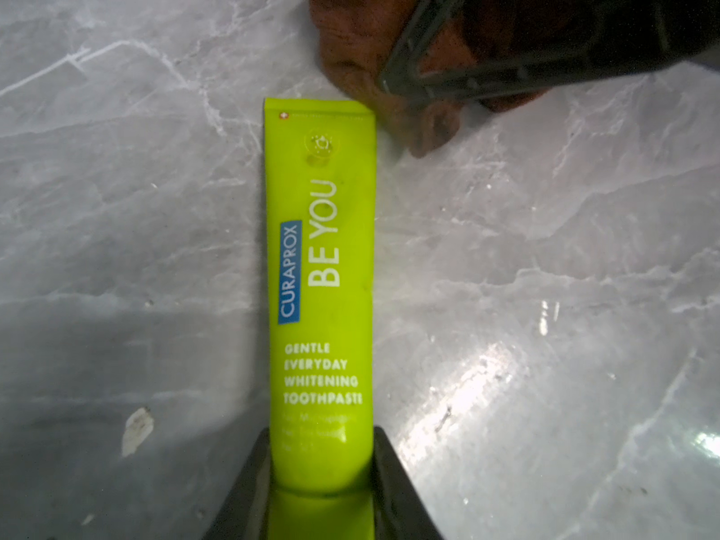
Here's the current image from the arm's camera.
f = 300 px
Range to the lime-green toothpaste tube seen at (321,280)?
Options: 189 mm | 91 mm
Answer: 91 mm
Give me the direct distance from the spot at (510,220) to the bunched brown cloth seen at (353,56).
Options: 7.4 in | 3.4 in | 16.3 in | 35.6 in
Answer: 3.4 in
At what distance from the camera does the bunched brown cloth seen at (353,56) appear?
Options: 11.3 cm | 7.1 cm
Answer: 11.3 cm
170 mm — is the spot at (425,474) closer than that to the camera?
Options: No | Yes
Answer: Yes
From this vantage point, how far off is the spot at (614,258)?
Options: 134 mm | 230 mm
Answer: 134 mm
